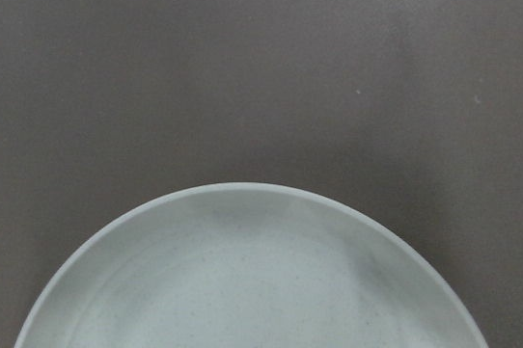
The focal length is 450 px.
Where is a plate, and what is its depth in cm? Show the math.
Location: (270, 278)
Edge pixels: (50, 281), (444, 281)
Size in the image = 444 - 50 = 394 px
True size ≈ 15.0 cm
Distance from the camera = focal length · true size / size in the image = 450 · 15.0 / 394 = 17.1 cm
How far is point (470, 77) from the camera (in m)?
0.201
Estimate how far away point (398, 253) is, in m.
0.170
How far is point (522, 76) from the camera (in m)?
0.198
